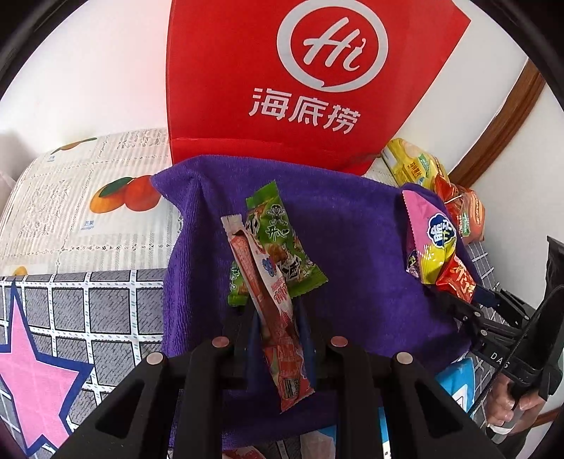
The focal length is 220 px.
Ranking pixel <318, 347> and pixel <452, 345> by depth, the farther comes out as pixel <452, 345>.
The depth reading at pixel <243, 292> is 140 mm.
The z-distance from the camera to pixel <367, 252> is 208 mm.
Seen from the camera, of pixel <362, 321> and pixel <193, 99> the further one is pixel <362, 321>.
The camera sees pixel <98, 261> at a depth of 132 mm.
